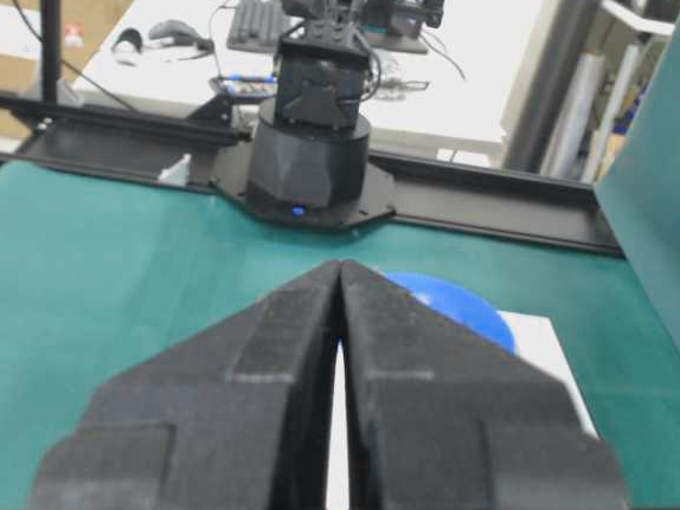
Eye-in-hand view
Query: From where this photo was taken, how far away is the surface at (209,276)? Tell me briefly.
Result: The estimated depth of the surface at (209,276) from the camera is 66.2 cm.
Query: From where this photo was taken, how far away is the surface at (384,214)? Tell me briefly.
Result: The estimated depth of the surface at (384,214) from the camera is 78.3 cm.
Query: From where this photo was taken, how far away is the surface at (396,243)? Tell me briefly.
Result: The estimated depth of the surface at (396,243) from the camera is 75.9 cm.
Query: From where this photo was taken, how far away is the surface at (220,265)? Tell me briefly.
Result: The estimated depth of the surface at (220,265) from the camera is 67.9 cm.
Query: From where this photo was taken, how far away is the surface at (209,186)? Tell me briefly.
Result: The estimated depth of the surface at (209,186) from the camera is 78.2 cm.
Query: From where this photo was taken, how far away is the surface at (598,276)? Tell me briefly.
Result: The estimated depth of the surface at (598,276) from the camera is 75.8 cm.
